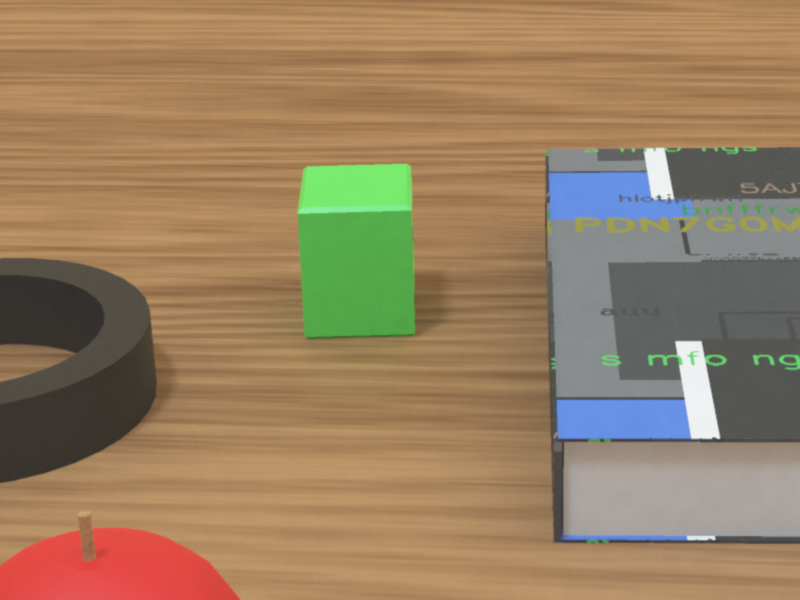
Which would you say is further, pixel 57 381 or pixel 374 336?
pixel 374 336

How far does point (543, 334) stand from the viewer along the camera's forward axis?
1.952ft

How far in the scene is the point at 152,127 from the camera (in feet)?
2.568

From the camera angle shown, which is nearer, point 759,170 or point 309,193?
point 309,193

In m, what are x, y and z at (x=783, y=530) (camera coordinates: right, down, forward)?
(0.097, 0.058, 0.481)

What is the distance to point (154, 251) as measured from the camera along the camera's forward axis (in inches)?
26.16

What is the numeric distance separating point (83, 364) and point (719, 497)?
0.180 meters

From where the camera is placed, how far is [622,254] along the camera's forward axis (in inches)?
22.60

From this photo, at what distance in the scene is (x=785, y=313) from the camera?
1.749ft

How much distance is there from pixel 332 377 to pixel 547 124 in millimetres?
234

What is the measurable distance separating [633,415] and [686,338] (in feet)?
0.156

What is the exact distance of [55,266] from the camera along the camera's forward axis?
59.5 cm

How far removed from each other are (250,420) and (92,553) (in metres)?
0.177

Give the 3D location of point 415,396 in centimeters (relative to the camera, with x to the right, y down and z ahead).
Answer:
(0.5, 2.8, 56.0)

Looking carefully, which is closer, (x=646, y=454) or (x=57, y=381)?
(x=646, y=454)

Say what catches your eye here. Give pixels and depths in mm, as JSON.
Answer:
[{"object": "block", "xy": [357, 251], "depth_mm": 583}]

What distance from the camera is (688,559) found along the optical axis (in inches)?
18.73

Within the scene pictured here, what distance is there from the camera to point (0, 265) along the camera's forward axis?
597mm
